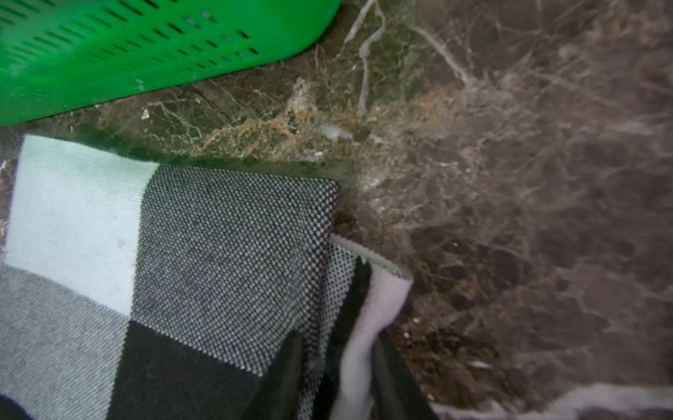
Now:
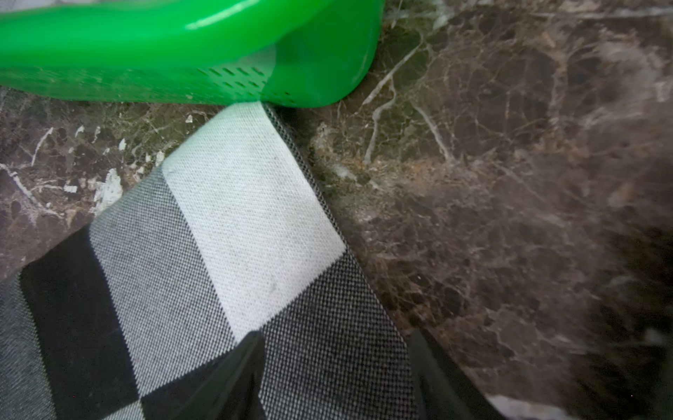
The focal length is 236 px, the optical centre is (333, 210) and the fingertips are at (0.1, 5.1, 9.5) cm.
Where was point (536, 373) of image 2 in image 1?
[648, 344]
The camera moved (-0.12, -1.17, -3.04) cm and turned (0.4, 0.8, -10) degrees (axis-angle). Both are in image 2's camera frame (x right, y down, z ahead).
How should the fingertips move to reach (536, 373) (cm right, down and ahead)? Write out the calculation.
Same point in image 1: (648, 344)
Lens distortion: small
With the camera's turn undone = (648, 344) rotated by (-0.4, -0.8, 10) degrees = (613, 396)
Parallax in x = 613 - 536 = 77 px
Pixels from centre = 613 - 333 = 280 px
Depth = (focal length * move right - pixels from centre * move ahead) / parallax = (236 * (-0.12) - 280 * (-3.04)) / 77 = (-28.32 - (-851.2)) / 77 = 822.88 / 77 = 10.7 cm
Right of the camera ~ 9.2 cm
Down from the camera ~ 6.9 cm
From the fingertips = (right, down, depth) - fingertips = (9.2, 6.9, 10.7) - (0.1, 5.1, 9.5) = (9.1, 1.8, 1.2) cm
Would the fingertips close on that exact spot? no
